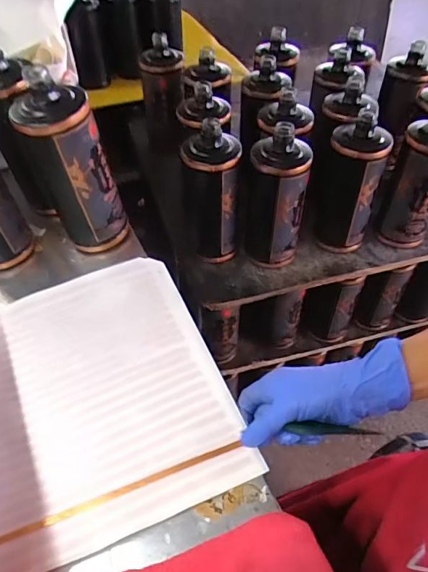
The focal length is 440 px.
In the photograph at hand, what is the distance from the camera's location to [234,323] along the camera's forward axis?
731 millimetres

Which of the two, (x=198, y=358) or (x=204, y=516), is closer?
(x=204, y=516)

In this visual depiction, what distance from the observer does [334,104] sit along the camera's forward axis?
0.685 m

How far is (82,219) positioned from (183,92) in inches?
15.38

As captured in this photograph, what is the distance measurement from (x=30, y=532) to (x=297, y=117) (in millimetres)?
588

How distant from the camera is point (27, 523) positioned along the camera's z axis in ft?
1.106

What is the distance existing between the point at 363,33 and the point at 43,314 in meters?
0.749

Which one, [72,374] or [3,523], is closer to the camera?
[3,523]

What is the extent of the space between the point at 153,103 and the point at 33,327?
1.793 ft

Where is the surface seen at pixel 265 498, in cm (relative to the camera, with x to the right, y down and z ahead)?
(4.3, 17.6, 34.2)

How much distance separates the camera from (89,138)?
1.570ft

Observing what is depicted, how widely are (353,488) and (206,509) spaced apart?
0.605 feet

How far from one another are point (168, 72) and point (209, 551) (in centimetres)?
76.9

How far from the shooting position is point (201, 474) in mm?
357

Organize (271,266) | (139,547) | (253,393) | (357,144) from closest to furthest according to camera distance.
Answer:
(139,547) → (253,393) → (357,144) → (271,266)

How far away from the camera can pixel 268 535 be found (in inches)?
11.26

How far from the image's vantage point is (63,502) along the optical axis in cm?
34.7

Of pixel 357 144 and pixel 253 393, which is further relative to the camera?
pixel 357 144

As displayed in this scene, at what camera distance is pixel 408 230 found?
68.1 centimetres

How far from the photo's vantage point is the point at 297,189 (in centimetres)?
59.7

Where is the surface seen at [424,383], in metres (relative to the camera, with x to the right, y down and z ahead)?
(0.173, 0.081, 0.352)

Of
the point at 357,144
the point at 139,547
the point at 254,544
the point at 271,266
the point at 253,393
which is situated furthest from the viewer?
the point at 271,266

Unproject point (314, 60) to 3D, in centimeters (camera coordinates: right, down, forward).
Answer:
(38.5, -84.8, 181.2)
